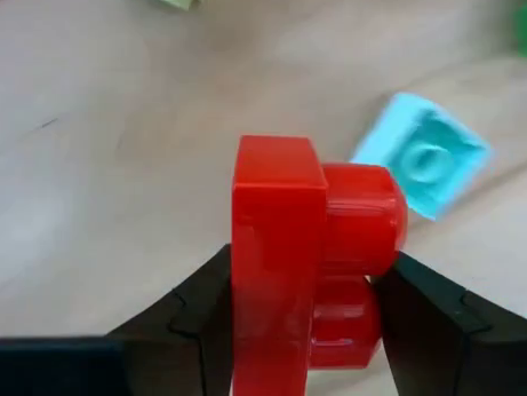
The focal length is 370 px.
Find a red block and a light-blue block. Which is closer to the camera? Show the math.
Red block: pixel (305, 264), depth ≈ 7.1 cm
Light-blue block: pixel (425, 156), depth ≈ 12.3 cm
Comparison: 7.1 < 12.3
Answer: red block
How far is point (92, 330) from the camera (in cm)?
15.9
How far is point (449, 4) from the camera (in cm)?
12.5
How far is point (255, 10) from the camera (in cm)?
11.8
